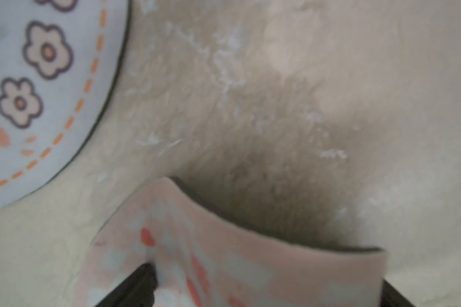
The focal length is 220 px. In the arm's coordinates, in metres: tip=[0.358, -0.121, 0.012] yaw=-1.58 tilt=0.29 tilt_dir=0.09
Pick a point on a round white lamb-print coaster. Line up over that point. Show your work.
Round white lamb-print coaster: pixel (38, 26)
Going straight down, the gripper lands at: (254, 273)
Error right in the picture ≈ -0.080 m
Error up in the picture ≈ 0.096 m
Picture right, in the arm's axes = (cos(yaw), sin(yaw)) = (cos(-1.58), sin(-1.58)) = (-0.009, -1.000)
Picture up, in the arm's axes = (-sin(yaw), cos(yaw)) = (1.000, -0.009)
Move = error right * picture right + error up * picture up = -0.080 * (-0.009, -1.000) + 0.096 * (1.000, -0.009) = (0.097, 0.079) m
Goal = tip + move = (0.358, -0.121) + (0.097, 0.079) = (0.455, -0.042) m
Distance to move = sqrt(0.097^2 + 0.079^2) = 0.125 m
Already lined up (within 0.02 m)? 0.125 >= 0.02, so no
